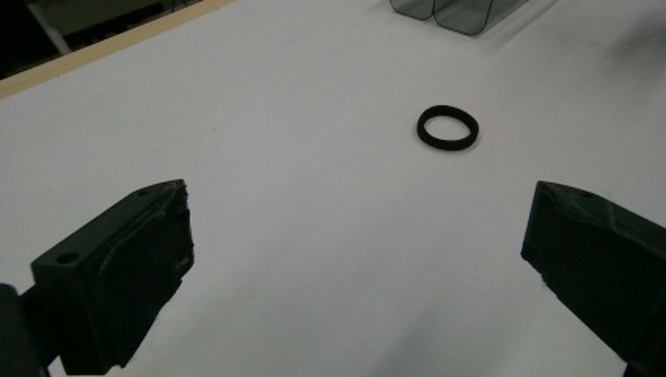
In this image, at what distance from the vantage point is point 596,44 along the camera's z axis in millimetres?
331

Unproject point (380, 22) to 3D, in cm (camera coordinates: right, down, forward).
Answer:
(5.3, -18.7, 38.3)

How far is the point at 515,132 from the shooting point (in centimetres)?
25.6

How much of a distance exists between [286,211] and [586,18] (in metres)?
0.39

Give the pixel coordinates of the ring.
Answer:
(446, 126)

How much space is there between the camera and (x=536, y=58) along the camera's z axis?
0.32m

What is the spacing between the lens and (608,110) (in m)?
0.27

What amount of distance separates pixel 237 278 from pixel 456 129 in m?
0.19

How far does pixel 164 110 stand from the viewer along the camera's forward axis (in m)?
0.30

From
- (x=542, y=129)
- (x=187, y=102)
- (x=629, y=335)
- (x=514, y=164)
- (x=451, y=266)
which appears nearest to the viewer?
(x=629, y=335)

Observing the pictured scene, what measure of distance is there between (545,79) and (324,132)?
204 mm

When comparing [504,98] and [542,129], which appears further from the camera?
[504,98]

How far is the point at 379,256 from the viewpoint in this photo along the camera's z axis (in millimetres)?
195

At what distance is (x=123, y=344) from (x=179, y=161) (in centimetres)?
21.5

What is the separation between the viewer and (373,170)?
0.24m

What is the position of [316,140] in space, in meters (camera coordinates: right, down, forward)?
(-0.013, -0.037, 0.262)

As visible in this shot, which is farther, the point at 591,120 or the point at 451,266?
the point at 591,120

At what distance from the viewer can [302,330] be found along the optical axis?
0.17 m
